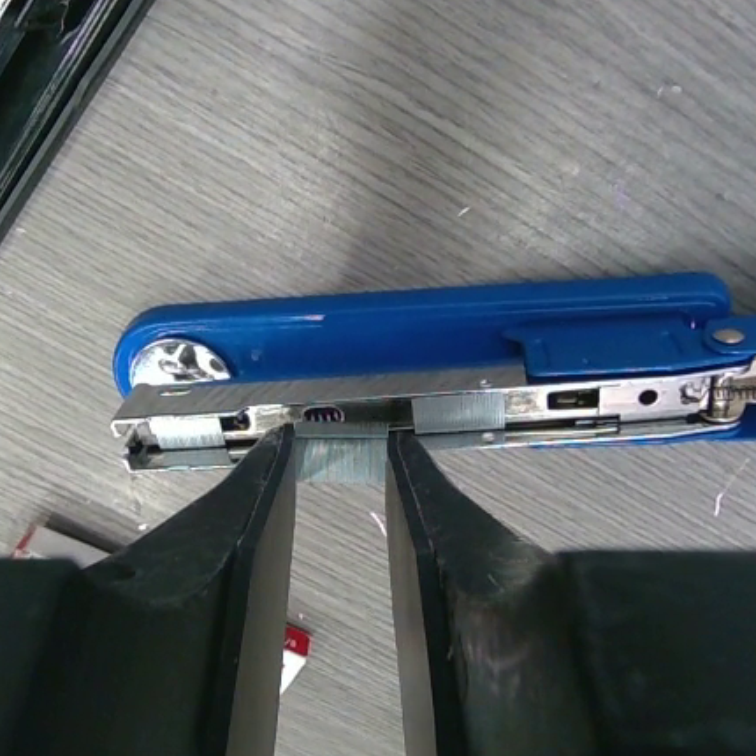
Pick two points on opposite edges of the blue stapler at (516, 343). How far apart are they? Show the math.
Real span ≈ 3.7 cm
Edge pixels: (513, 285), (523, 445)
Apparent span = √((523 − 513)² + (445 − 285)²) = 160 px
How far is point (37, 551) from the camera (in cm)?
21.8
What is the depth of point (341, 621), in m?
0.23
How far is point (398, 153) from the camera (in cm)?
15.3
